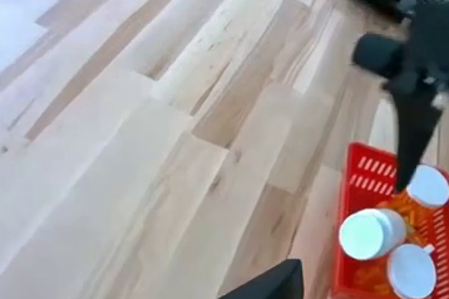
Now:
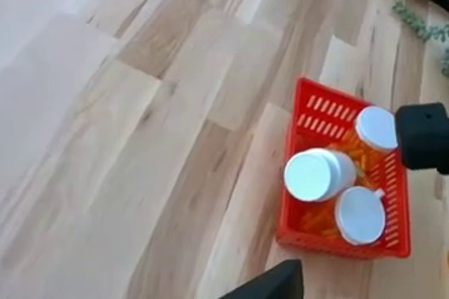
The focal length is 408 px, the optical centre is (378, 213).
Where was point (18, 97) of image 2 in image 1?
[112, 172]
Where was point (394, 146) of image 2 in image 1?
[443, 203]
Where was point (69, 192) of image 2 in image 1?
[149, 255]
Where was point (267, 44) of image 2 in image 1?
[321, 111]
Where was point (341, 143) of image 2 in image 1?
[391, 200]
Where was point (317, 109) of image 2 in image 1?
[368, 169]
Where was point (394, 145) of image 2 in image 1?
[443, 202]
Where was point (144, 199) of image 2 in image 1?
[212, 259]
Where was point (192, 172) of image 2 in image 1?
[254, 233]
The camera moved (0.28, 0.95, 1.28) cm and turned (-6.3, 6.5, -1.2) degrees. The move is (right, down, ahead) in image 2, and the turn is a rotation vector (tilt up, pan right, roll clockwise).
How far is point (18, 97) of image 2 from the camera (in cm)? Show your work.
Same point in image 1: (112, 172)
Lens distortion: too large to triangulate
Depth ~ 29.0 cm
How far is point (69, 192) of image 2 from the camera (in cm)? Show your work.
Same point in image 1: (149, 255)
Lens distortion: too large to triangulate
Depth ~ 28.3 cm
